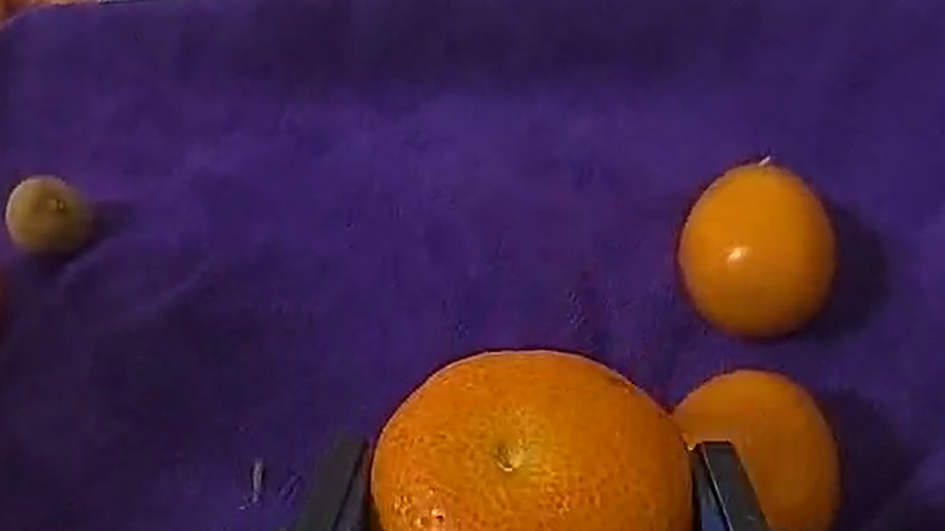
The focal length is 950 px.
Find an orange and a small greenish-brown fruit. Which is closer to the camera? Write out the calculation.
Orange: pixel (525, 485), depth ≈ 10.1 cm
Small greenish-brown fruit: pixel (49, 216), depth ≈ 23.8 cm
Depths: 10.1 < 23.8
Answer: orange
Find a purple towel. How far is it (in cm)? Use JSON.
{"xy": [346, 188], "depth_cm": 25.0}
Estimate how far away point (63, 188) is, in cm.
24.2
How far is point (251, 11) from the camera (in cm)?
27.8
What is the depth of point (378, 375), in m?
0.200
